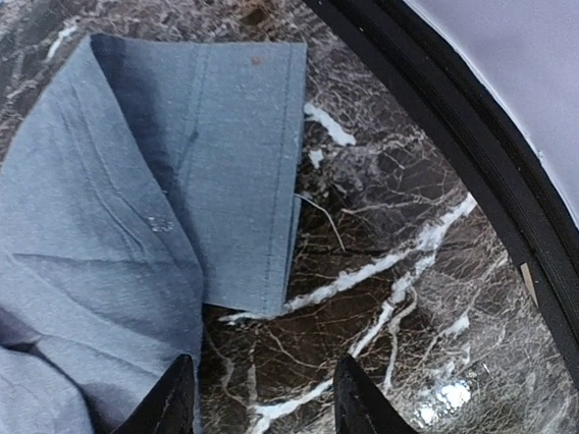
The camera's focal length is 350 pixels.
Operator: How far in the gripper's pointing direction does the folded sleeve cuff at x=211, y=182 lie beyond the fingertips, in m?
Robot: Roughly 0.070 m.
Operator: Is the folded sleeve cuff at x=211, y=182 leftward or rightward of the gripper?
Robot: Pretty sure it's left.
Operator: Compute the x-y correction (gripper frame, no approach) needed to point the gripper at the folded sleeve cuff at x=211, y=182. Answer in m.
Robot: It's 0.022 m to the left and 0.029 m up.
